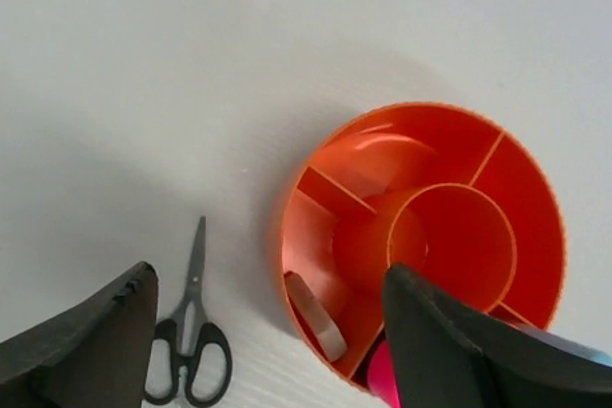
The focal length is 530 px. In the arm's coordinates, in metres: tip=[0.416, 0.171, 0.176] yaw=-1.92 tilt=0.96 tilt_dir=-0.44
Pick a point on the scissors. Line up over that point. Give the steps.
Scissors: at (170, 329)
Spot straight below the gripper: (231, 263)
Error right in the image ≈ -0.037 m
Error up in the image ≈ -0.040 m
Image right, in the arm's axes = (cos(yaw), sin(yaw)) = (cos(-1.92), sin(-1.92)) = (-0.342, -0.940)
Image up, in the arm's axes = (-sin(yaw), cos(yaw)) = (0.940, -0.342)
Move = error right × image right + error up × image up = -0.037 × (-0.342, -0.940) + (-0.040) × (0.940, -0.342) = (-0.025, 0.048) m
Goal = tip + move = (0.416, 0.171) + (-0.025, 0.048) = (0.391, 0.219) m
Distance to move = √((-0.025)² + 0.048²) = 0.054 m
Lined up before moving (within 0.02 m)? 0.054 ≥ 0.02, so no
